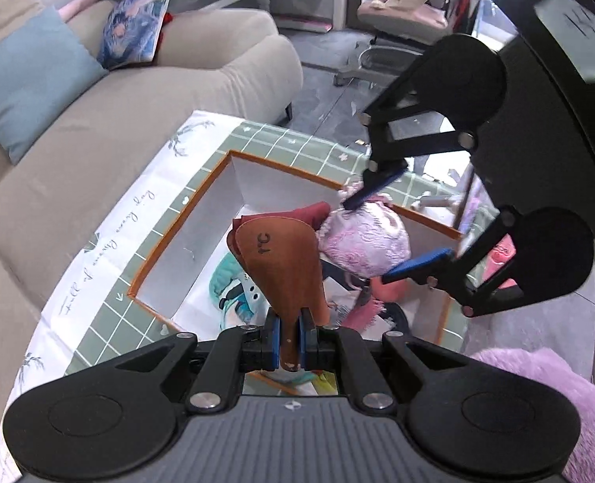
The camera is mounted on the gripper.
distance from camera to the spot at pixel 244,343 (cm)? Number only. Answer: 9.6
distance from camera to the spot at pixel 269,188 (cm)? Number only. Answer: 38.3
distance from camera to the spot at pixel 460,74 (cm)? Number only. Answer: 9.7
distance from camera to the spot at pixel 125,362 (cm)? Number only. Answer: 7.0
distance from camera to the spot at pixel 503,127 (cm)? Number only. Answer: 9.4
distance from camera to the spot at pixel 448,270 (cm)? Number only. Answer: 14.9
